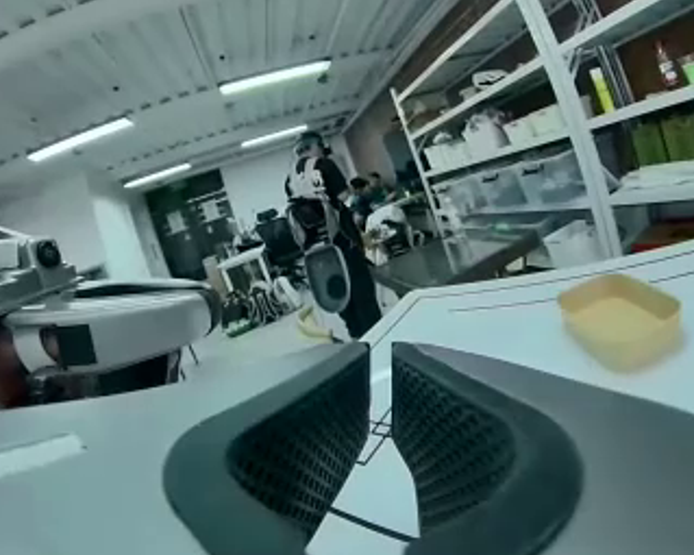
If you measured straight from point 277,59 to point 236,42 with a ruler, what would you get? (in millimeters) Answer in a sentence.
distance from point 277,59 to point 236,42 is roughly 767 millimeters
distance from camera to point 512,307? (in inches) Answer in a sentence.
The range from the camera to point 512,307 is 22.9 inches.
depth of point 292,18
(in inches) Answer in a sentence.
The camera sees point 292,18 at a depth of 100.4 inches.
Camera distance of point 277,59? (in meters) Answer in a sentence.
Along the camera's viewing axis, point 277,59 is 3.361 meters out.
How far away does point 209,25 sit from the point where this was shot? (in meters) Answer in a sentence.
Looking through the camera, point 209,25 is about 2.284 meters away.
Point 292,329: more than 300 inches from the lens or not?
No
